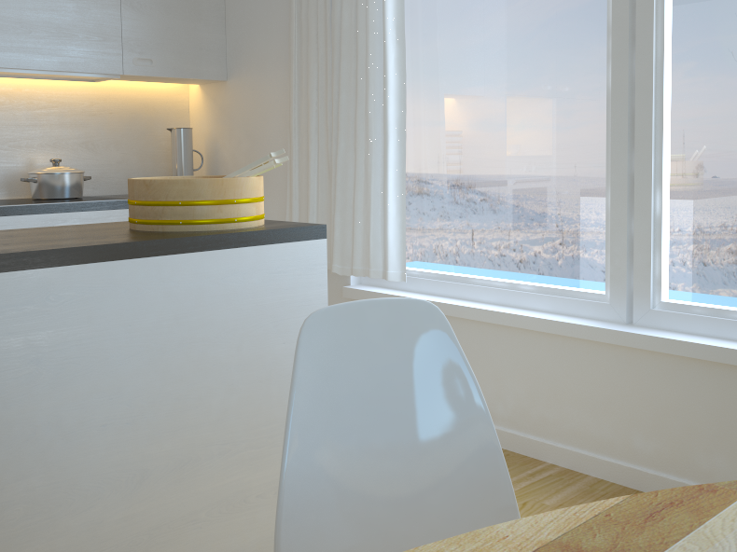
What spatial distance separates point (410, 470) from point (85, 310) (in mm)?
870

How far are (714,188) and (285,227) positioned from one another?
1.39 m

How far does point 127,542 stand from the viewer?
1.98m

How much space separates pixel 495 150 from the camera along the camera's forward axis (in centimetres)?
323

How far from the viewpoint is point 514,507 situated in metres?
1.42

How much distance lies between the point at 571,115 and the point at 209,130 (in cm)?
226

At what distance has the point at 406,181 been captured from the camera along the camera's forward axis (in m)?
3.61

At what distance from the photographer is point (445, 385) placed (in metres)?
1.42

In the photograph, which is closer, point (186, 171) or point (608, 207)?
point (608, 207)

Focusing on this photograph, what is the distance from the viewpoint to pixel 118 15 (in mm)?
3894

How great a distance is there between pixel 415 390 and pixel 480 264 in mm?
2002

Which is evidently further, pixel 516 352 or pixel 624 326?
pixel 516 352

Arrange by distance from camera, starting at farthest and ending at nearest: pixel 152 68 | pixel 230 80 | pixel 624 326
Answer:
pixel 230 80
pixel 152 68
pixel 624 326

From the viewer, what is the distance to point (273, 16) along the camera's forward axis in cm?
401

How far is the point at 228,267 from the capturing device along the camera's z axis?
209 centimetres

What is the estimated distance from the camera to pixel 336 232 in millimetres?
3619

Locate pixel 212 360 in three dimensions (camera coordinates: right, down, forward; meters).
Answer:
(-0.39, 0.21, 2.09)

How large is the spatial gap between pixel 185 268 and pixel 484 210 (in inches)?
63.4

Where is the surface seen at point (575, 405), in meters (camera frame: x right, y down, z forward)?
(0.74, 0.46, 3.00)

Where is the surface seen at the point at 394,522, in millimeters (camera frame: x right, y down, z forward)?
(41, 396, 1362)

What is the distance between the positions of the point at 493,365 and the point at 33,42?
2.47 m

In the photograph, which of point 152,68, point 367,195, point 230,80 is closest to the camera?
point 367,195

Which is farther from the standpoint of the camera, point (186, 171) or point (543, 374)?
point (186, 171)
